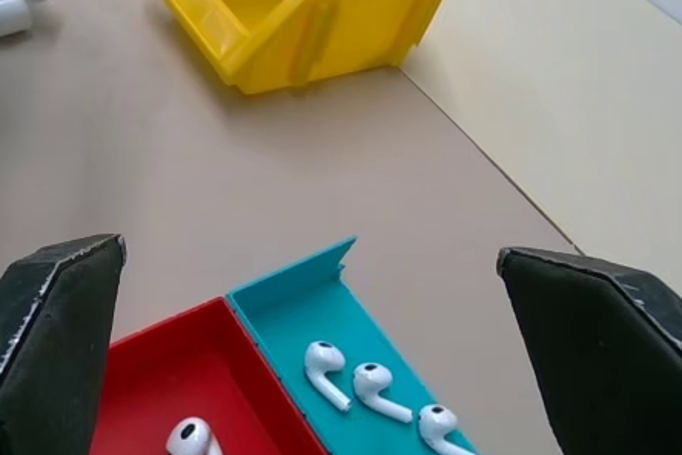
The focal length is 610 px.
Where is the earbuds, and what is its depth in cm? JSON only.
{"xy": [372, 394], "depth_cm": 25.4}
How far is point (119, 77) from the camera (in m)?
0.351
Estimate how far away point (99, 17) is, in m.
0.383
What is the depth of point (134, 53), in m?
0.369
